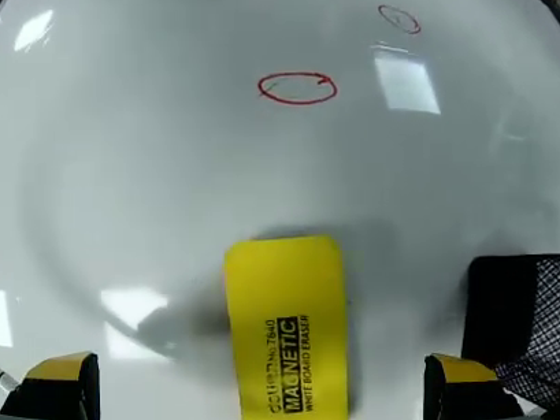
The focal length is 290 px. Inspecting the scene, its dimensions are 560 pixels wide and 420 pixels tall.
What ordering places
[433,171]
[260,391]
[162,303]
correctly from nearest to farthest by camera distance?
[260,391], [162,303], [433,171]

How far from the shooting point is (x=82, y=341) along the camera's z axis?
0.125 metres

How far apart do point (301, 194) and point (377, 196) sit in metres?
0.041

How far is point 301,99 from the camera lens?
157 millimetres

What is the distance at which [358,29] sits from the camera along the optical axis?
0.171 meters

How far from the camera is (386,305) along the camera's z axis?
0.461 feet

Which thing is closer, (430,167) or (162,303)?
(162,303)

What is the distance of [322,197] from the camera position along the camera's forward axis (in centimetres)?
14.8

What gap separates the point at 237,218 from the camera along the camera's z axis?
14.3cm

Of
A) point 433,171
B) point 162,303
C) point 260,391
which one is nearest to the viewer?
point 260,391

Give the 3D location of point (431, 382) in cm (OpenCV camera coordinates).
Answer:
(5.4, 5.8, 7.6)

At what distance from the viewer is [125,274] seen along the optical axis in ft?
0.440

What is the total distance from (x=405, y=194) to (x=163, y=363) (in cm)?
16.1

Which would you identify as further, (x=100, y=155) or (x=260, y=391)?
(x=100, y=155)

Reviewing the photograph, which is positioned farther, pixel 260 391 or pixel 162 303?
pixel 162 303

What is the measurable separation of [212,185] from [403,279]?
113 millimetres

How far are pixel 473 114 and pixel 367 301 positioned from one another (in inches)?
6.05

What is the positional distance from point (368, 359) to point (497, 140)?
0.178m

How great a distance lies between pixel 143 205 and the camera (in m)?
0.141

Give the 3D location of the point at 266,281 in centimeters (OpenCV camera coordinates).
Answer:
(-0.5, 2.9, 11.4)

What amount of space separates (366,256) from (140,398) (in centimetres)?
14.8

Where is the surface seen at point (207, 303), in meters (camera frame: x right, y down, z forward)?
(-0.036, 0.046, 0.135)

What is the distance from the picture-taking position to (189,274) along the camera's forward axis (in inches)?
5.38
